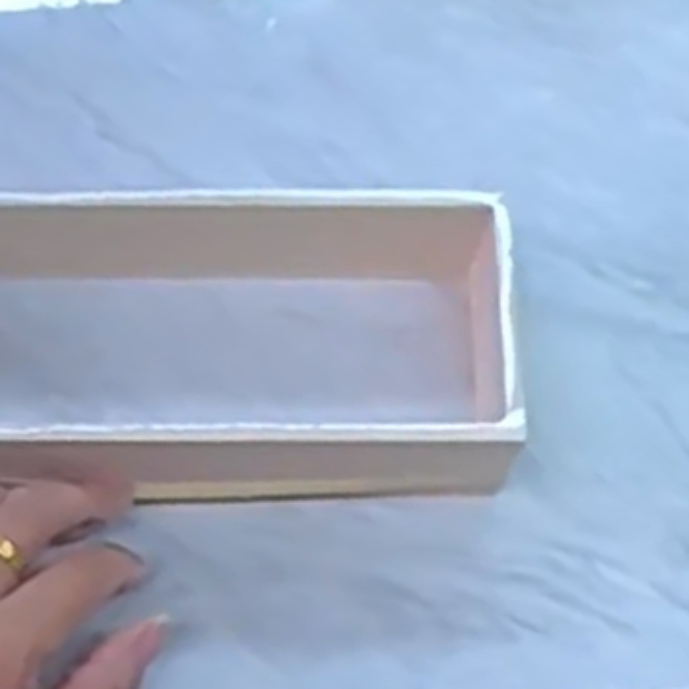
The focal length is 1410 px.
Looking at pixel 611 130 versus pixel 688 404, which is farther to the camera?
pixel 611 130

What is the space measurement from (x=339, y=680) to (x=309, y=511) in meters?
0.065

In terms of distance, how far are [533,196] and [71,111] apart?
201 millimetres

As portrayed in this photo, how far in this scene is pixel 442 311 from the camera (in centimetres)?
57.8

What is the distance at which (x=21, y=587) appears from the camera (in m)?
0.455

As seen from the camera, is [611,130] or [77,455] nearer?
[77,455]

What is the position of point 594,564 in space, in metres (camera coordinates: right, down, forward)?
(0.094, 0.083, 0.532)

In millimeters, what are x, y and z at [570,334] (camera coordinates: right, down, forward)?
(91, -4, 574)

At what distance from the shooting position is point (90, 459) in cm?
48.6

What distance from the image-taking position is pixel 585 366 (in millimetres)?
570

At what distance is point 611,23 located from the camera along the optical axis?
2.123 ft

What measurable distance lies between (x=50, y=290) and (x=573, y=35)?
0.264 metres

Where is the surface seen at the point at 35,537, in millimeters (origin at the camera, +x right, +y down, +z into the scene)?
(-106, 66, 473)

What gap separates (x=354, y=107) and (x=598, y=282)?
0.436 ft

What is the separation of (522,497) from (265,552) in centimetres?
10.1

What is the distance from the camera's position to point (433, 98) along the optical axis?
631mm

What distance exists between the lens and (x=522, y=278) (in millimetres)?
578

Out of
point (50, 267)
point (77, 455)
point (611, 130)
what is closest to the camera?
point (77, 455)

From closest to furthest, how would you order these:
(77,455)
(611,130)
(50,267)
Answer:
(77,455), (50,267), (611,130)

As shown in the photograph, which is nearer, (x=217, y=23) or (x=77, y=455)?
(x=77, y=455)

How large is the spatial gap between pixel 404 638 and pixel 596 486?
0.098 m

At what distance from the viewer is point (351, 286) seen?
1.893 ft

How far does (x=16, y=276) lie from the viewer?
56.0cm
